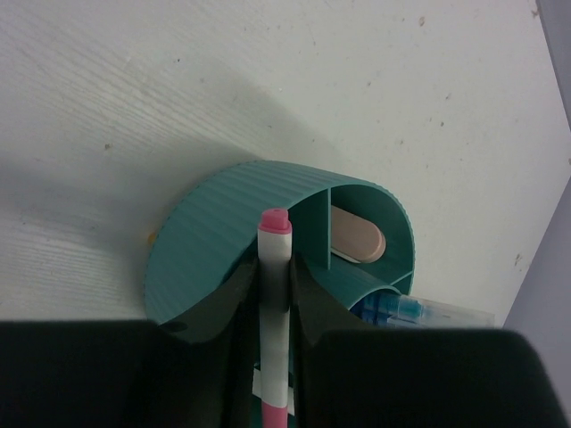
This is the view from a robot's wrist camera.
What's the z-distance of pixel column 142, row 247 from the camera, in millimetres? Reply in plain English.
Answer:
Relative to the camera, pixel column 142, row 247 sits at a depth of 206 millimeters.
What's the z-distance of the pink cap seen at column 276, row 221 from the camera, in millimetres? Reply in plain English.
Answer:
Relative to the camera, the pink cap seen at column 276, row 221 sits at a depth of 127 millimeters.
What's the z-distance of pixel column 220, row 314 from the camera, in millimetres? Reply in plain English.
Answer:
Relative to the camera, pixel column 220, row 314 sits at a depth of 82 millimeters.
